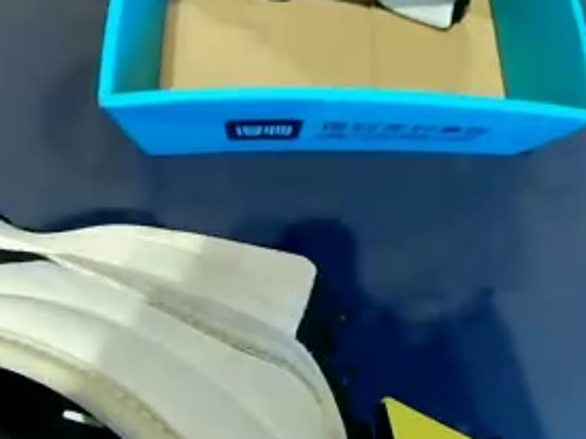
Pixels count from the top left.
> Does the camera see the surface at (437, 122) at a greater distance than the surface at (229, 152)?
no
> Is the surface at (378, 397) at less than 300 mm from the camera?
no
> Is the surface at (286, 45) more remote from the camera than the surface at (433, 128)?
yes
> I'd like the distance from the camera to the surface at (388, 316). Report lengths in millimeters. Tell me briefly.
The surface at (388, 316) has a depth from the camera of 403 mm.
> Compute the depth of the surface at (107, 197) in camera coordinates. Report lengths in millimeters. Tell me briefly.
In camera coordinates, the surface at (107, 197) has a depth of 390 mm.
